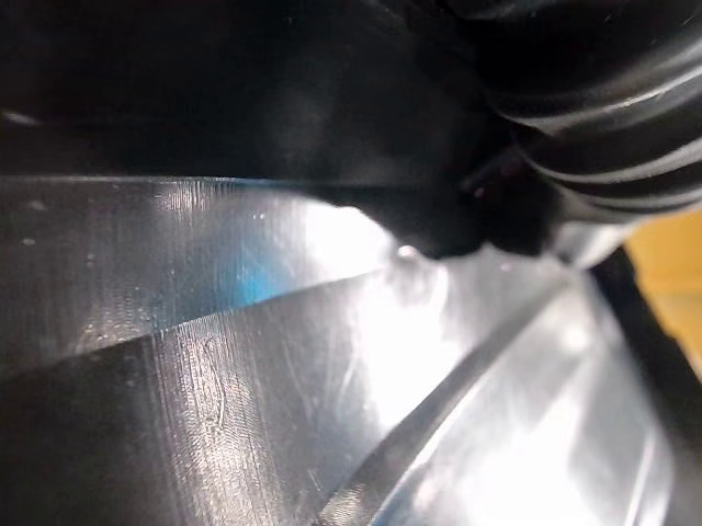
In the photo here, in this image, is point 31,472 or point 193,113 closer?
point 31,472

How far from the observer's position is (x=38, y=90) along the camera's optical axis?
46 millimetres

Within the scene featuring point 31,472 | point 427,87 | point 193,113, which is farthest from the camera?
point 427,87

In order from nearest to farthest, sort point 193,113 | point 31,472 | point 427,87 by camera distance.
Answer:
point 31,472 → point 193,113 → point 427,87

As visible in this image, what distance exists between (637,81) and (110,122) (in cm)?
8.3

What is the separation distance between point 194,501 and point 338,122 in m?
0.080

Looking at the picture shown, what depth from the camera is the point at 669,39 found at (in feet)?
0.149

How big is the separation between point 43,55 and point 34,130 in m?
0.011

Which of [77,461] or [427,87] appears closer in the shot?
[77,461]

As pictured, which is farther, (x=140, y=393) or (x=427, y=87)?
(x=427, y=87)

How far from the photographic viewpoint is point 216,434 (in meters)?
0.057

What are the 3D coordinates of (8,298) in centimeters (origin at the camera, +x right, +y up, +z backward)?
(-4.8, -0.4, -4.5)

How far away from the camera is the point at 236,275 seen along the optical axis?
0.224ft

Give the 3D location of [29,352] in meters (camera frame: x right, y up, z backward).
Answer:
(-0.045, -0.011, -0.045)

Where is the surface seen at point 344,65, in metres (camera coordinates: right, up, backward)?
(-0.004, 0.046, -0.073)

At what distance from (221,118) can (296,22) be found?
0.024 metres

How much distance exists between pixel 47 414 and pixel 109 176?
37 mm

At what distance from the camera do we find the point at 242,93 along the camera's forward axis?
6.4 cm

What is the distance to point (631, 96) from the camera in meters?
0.052

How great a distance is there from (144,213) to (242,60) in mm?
33

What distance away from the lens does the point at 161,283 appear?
58mm

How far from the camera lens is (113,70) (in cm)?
5.1

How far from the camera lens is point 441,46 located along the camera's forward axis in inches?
3.20
